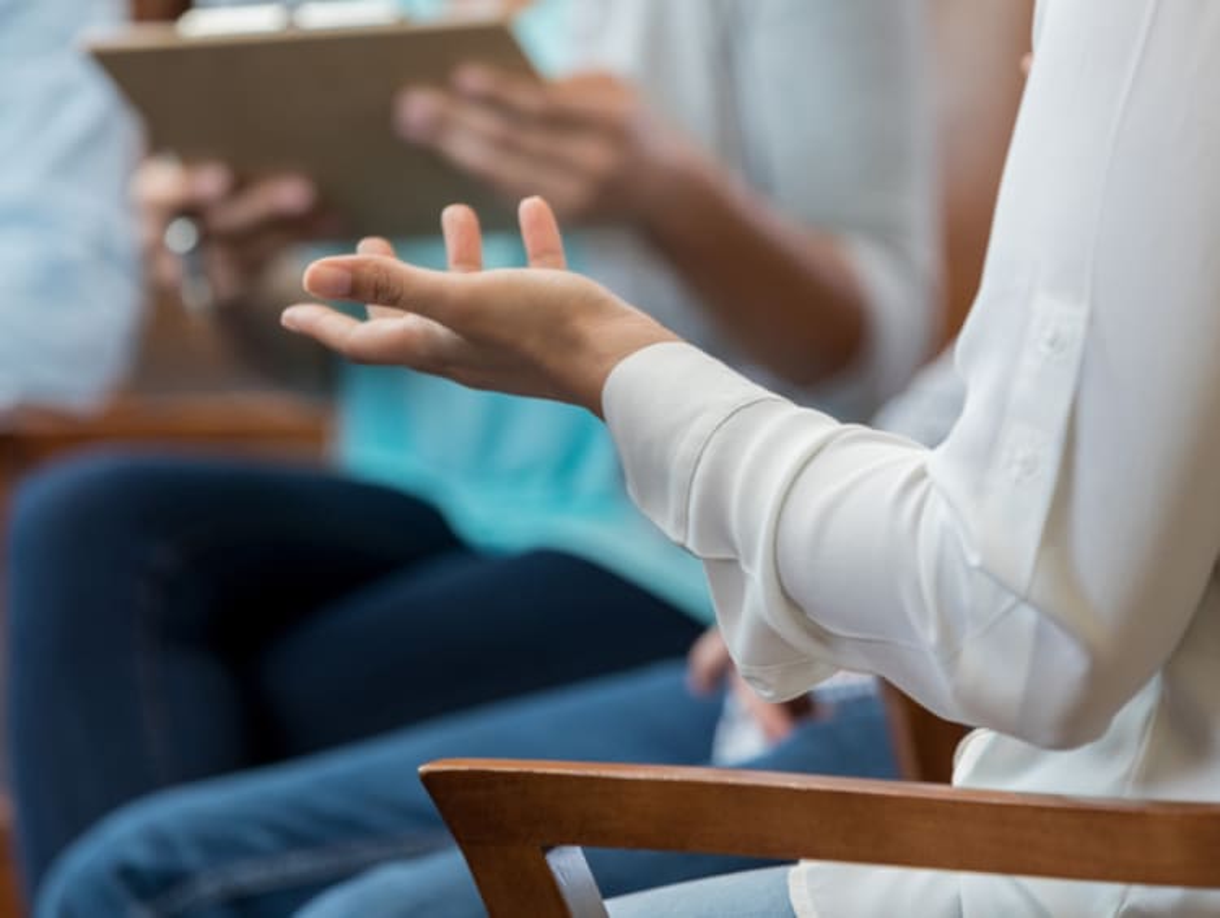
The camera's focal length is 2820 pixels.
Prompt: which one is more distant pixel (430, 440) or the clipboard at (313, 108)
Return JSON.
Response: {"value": "pixel (430, 440)"}

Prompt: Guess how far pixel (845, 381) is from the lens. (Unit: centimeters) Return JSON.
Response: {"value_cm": 187.2}

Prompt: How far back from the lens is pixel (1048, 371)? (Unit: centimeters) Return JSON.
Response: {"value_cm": 99.4}

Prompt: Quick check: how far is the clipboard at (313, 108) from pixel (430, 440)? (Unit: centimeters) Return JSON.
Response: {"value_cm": 38.4}

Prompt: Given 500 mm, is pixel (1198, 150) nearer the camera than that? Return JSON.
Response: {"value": false}

